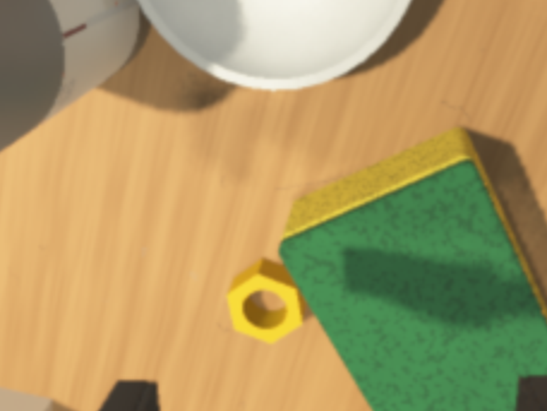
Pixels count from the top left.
How far does the sponge at (425, 299) lie from the point of view of this shot?
23.2 cm
How far apart are the sponge at (425, 299) and the nut at (260, 316) in real space, point to point?
7.4 cm
Find the distance between the nut at (260, 316) and the camera.
28.3 cm
Given 35 cm, is point (505, 342) nearer the camera than that?
yes
